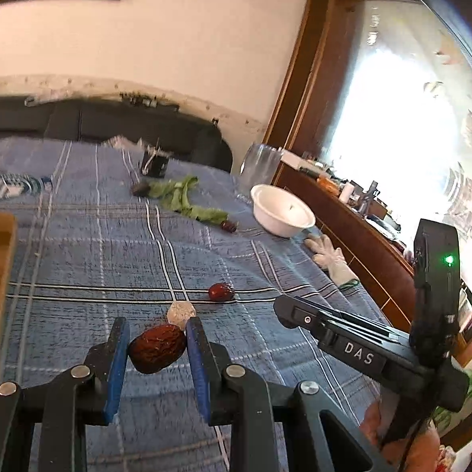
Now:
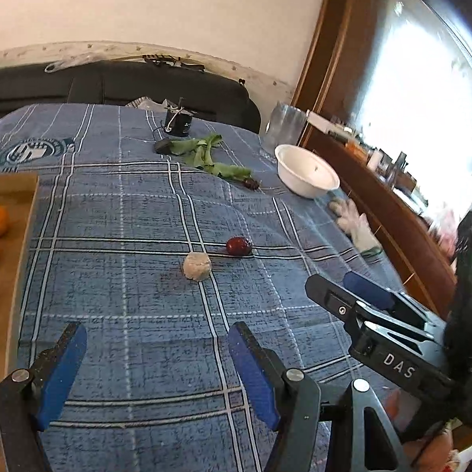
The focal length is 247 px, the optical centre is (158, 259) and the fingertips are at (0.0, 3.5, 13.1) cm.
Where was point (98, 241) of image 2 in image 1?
[79, 289]
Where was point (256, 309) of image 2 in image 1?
[242, 354]
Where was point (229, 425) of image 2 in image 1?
[227, 470]
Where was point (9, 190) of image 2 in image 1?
out of view
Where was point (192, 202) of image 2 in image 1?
[172, 248]
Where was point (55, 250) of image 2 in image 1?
[34, 298]
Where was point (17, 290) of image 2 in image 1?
out of view
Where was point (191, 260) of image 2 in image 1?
[176, 310]
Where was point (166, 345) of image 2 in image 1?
[156, 398]
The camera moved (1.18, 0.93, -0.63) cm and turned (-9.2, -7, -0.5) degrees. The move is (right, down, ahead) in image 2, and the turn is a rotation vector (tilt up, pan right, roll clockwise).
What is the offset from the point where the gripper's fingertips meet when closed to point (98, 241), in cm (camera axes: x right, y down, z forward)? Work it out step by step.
Match in image 1: (79, 289)
Lens distortion: too large to triangulate
Estimated depth ≈ 24.2 cm
Right of the camera = (x − centre x) × depth ÷ focal length = (98 − 158) × 24.2 ÷ 247 = -5.9 cm
Down from the camera = (y − centre y) × depth ÷ focal length = (241 − 259) × 24.2 ÷ 247 = -1.8 cm
From the fingertips = (right, down, depth) − fingertips = (-5.9, -1.8, 24.2) − (0.0, 3.5, 13.1) = (-5.9, -5.3, 11.1) cm
Would closing now pinch that exact spot? no
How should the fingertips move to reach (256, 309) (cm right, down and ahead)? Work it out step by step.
Match in image 1: (242, 354)
Lens distortion: noticeable, but triangulation still works here
Without the rotation = (242, 354) rotated by (9.2, 7, 0.5) degrees = (272, 315)
Disparity in x = 272 − 256 = 16 px
Pixels from centre = 272 − 158 = 114 px
Depth = (focal length × move right − pixels from centre × move ahead) ÷ disparity = (247 × 1.18 − 114 × (-0.63)) ÷ 16 = (291.46 − (-71.82)) ÷ 16 = 363.28 ÷ 16 = 22.7 cm
Right of the camera ≈ 9.7 cm
Down from the camera ≈ 4.9 cm
From the fingertips = (right, down, depth) − fingertips = (9.7, 4.9, 22.7) − (0.0, 3.5, 13.1) = (9.7, 1.4, 9.6) cm
Would closing now pinch that exact spot? no
